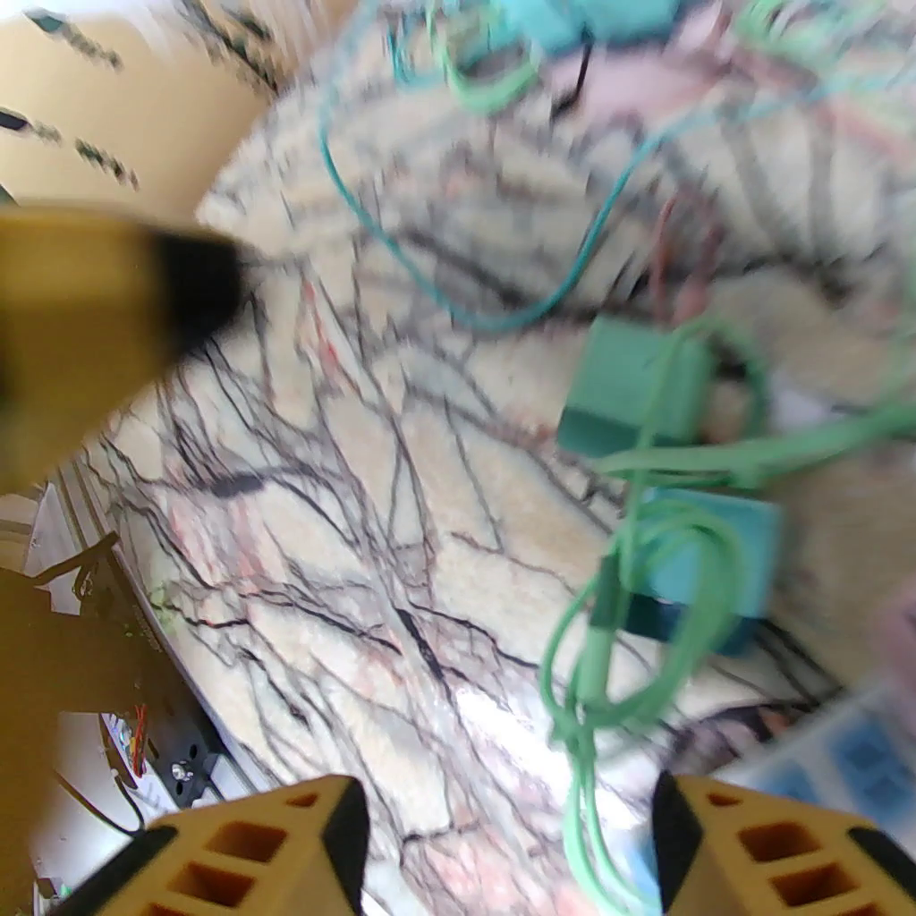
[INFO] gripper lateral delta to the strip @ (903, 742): 10 cm to the right
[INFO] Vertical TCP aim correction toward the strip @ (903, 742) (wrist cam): Down
